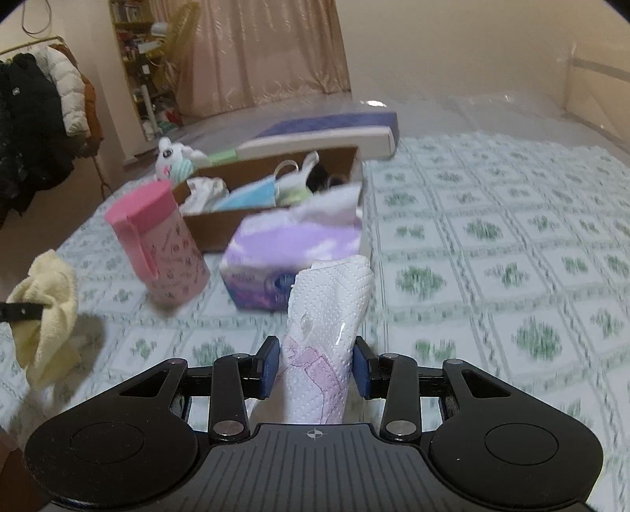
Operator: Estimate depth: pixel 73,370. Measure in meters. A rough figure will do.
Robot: around 0.27 m
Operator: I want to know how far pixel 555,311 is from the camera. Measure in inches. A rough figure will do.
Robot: around 9 in
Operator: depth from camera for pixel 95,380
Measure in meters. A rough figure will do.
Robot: around 0.26 m
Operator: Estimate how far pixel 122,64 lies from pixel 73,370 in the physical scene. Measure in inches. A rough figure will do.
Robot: around 85 in
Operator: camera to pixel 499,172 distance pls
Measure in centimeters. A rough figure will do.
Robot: around 45 cm
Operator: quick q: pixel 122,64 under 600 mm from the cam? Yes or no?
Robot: no
